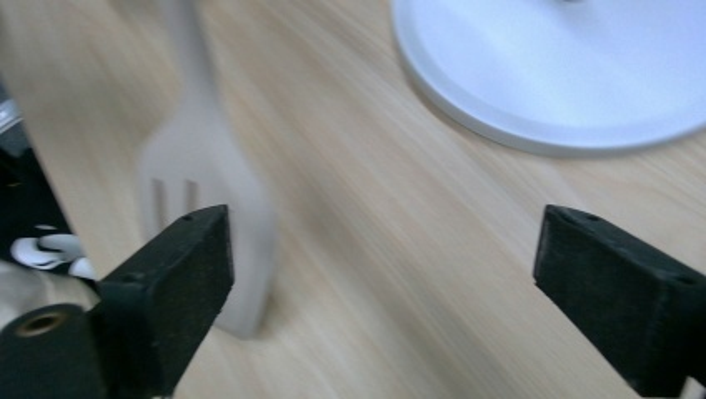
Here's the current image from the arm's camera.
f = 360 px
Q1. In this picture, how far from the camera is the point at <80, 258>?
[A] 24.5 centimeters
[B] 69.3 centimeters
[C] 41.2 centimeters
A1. [A]

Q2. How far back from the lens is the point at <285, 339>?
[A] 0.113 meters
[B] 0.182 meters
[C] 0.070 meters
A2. [B]

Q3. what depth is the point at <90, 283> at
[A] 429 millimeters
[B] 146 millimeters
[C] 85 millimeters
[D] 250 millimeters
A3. [D]

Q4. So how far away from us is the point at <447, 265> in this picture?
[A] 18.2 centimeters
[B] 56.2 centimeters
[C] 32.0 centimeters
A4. [A]

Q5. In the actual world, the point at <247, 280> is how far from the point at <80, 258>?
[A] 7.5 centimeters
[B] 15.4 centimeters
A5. [B]

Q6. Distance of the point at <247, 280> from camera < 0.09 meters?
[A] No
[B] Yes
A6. [A]

